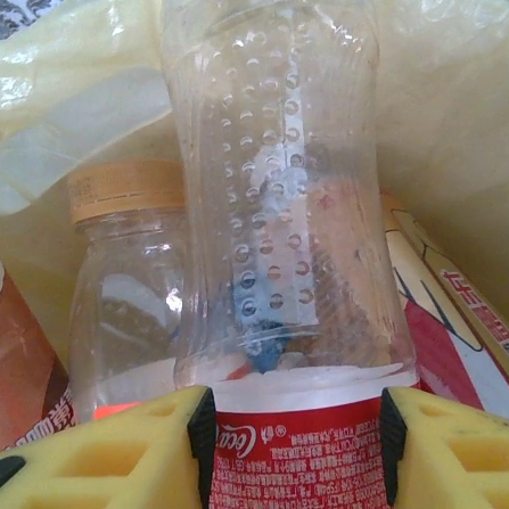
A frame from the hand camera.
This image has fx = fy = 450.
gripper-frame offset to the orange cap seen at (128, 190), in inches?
Go 2.2 inches left, 0.9 inches up and 2.9 inches forward.
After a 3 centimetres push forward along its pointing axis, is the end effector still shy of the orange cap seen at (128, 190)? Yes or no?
yes
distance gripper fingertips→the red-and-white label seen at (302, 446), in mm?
7 millimetres from the fingertips.
